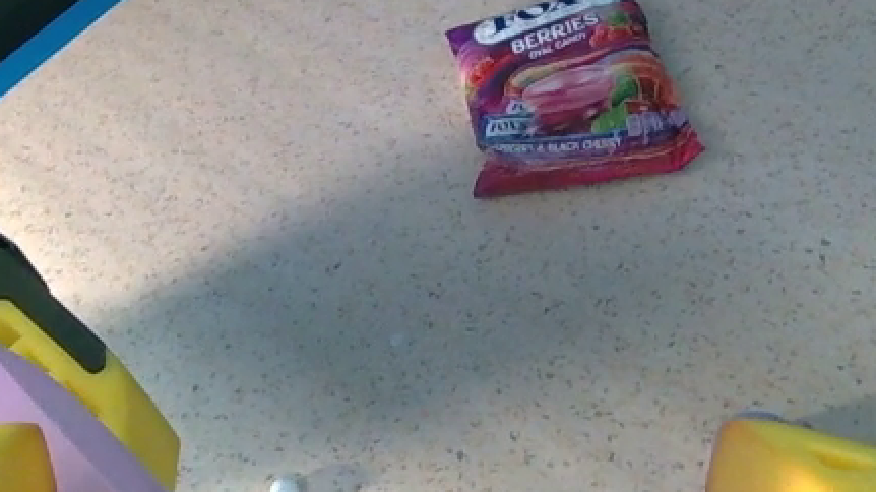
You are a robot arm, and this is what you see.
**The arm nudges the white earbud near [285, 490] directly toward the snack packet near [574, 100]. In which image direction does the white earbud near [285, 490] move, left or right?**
right

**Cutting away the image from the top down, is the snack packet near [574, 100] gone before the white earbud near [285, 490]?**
yes

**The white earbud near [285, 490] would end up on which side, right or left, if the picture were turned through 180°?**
right

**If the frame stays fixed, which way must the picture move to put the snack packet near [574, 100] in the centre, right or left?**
left

